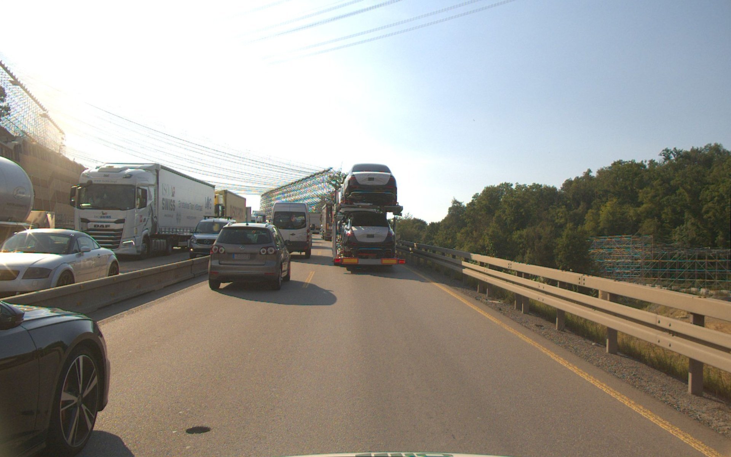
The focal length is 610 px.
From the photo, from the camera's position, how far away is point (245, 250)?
47.1 feet

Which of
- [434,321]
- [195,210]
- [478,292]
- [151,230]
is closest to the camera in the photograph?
[434,321]

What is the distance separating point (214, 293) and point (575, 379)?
937cm

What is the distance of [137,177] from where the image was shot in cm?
2501

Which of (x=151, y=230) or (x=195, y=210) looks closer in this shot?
(x=151, y=230)

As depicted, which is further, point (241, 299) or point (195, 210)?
point (195, 210)

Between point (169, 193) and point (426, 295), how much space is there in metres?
18.7

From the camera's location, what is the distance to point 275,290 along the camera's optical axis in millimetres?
14869

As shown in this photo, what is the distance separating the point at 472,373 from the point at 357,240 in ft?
47.5

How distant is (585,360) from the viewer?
24.2 feet

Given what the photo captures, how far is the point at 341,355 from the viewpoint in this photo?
24.3 feet

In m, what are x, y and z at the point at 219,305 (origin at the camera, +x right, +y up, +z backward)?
(-2.95, -1.49, -11.95)

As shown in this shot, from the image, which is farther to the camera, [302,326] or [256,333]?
[302,326]

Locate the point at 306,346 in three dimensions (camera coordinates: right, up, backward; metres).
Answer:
(-0.84, -1.50, -7.96)

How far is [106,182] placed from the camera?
2451 centimetres

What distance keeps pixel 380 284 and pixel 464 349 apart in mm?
9266

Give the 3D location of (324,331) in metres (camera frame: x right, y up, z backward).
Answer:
(-0.70, -1.53, -9.23)

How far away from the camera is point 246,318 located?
405 inches

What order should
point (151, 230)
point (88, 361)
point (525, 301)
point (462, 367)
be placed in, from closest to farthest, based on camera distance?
point (88, 361), point (462, 367), point (525, 301), point (151, 230)

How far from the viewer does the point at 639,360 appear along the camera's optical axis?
25.2 feet

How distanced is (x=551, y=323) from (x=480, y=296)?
13.8 ft

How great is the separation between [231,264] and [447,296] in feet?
16.7

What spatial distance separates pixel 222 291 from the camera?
47.4 feet
